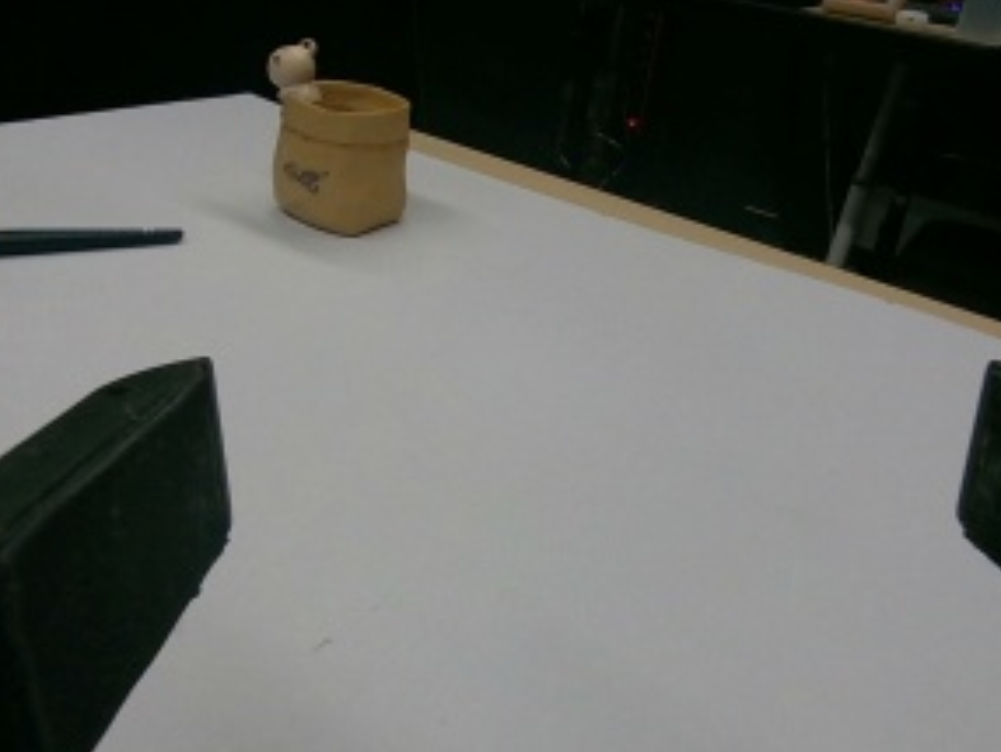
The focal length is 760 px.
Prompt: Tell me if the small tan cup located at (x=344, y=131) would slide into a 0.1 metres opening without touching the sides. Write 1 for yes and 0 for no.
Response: 1

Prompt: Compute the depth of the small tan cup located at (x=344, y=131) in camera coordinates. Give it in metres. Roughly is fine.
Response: 0.43

